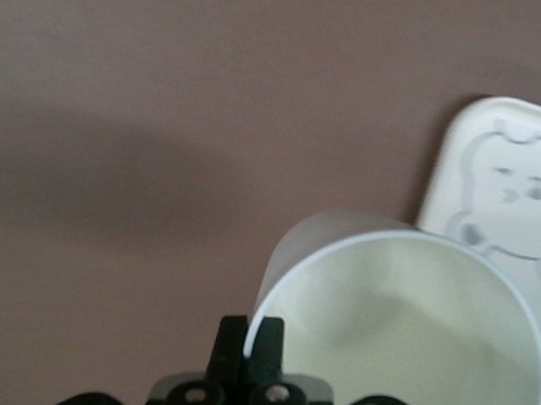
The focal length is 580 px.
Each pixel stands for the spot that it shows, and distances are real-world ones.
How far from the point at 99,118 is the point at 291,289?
0.182m

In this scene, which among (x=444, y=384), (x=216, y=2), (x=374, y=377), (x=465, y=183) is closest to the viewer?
(x=444, y=384)

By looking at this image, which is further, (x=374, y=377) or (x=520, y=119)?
(x=520, y=119)

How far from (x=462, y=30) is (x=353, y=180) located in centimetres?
11.3

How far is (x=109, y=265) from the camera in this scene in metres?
0.364

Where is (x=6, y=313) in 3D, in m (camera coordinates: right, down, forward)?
(-0.163, 0.068, 0.368)

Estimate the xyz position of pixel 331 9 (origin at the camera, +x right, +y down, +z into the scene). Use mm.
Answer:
(37, -116, 337)

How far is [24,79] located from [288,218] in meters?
0.179

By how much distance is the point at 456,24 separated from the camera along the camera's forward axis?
340mm

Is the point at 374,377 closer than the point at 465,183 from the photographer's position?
Yes

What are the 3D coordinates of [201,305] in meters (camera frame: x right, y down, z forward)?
(-0.043, 0.064, 0.370)

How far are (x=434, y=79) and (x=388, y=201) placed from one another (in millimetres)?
80

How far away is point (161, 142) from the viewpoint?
1.148ft

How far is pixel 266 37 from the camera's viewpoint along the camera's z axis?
33.9 cm

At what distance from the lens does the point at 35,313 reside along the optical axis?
36.8cm

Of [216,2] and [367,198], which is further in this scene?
[367,198]

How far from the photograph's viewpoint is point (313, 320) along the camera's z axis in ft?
0.760

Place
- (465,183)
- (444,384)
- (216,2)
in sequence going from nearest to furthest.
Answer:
1. (444,384)
2. (216,2)
3. (465,183)

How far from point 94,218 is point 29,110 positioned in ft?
0.246

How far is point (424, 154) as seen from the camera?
0.355 meters

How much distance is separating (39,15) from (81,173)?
0.096 metres

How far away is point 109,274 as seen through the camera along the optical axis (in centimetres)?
36.5

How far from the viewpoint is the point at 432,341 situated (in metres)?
0.213
